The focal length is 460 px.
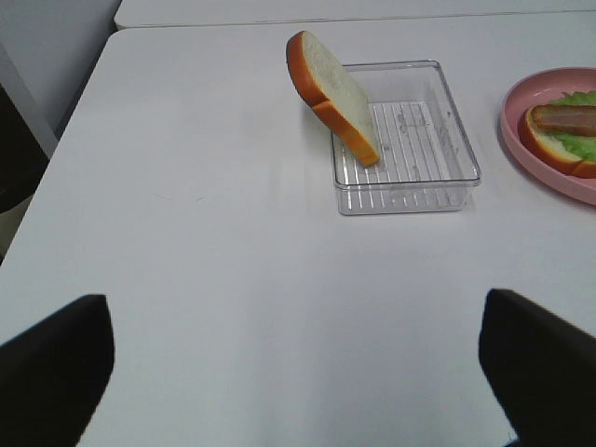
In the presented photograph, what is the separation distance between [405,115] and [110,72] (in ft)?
1.303

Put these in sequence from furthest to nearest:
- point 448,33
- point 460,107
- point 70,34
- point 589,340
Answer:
point 448,33
point 70,34
point 460,107
point 589,340

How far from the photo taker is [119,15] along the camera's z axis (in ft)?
2.387

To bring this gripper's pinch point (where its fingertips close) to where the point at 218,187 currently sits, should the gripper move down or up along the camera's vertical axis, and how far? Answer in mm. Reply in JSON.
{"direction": "up", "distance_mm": 48}

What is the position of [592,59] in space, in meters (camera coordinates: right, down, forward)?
(0.390, -0.190, 0.609)

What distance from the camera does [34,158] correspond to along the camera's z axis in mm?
824

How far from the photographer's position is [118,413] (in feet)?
1.117

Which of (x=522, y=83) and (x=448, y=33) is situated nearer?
(x=522, y=83)

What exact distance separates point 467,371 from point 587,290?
0.441ft

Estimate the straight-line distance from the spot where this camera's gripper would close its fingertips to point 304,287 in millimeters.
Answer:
286

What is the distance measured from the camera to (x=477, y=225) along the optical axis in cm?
44.1

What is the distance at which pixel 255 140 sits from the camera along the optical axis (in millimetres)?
531

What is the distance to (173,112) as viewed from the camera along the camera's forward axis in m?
0.569

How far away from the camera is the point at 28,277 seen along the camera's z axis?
421 millimetres

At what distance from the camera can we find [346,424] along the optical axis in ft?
1.079

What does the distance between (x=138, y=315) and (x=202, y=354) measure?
69 mm

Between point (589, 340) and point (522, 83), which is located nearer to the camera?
point (589, 340)

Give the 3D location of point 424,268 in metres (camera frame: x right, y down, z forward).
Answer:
(0.114, 0.058, 0.412)

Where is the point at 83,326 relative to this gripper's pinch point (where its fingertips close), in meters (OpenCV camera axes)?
(-0.048, -0.004, -0.016)

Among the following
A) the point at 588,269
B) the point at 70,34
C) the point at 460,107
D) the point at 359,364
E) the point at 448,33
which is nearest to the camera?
the point at 359,364

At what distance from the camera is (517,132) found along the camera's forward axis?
20.20 inches

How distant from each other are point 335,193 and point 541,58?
0.363 m

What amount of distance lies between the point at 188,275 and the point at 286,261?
3.51 inches

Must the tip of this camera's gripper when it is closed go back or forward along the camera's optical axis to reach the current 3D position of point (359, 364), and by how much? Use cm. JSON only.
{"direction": "forward", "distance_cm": 23.6}

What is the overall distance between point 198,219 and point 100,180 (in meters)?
0.128

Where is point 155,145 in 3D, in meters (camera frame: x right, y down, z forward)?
(-0.162, -0.066, 0.531)
